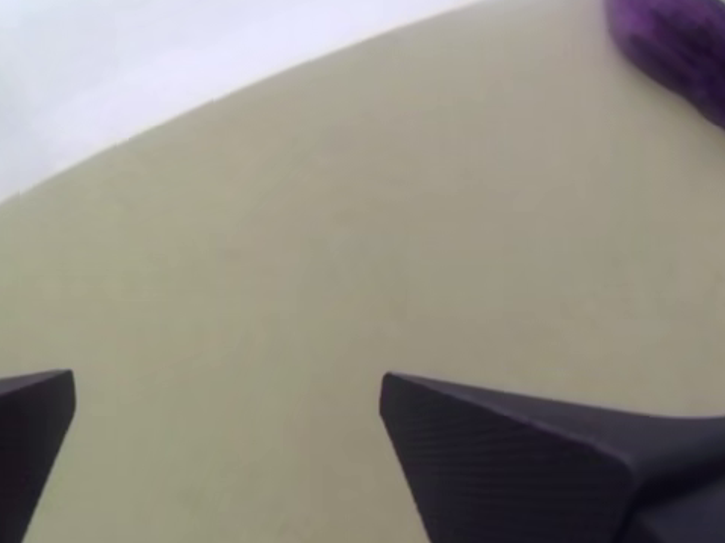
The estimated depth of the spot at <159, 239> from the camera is 37.1 centimetres.
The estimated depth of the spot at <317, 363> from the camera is 34.4 centimetres.
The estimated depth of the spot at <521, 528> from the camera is 6.8 centimetres.
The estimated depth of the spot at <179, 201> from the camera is 38.8 centimetres.
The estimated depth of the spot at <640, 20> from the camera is 53.3 centimetres.
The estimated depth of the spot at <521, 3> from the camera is 56.8 centimetres.
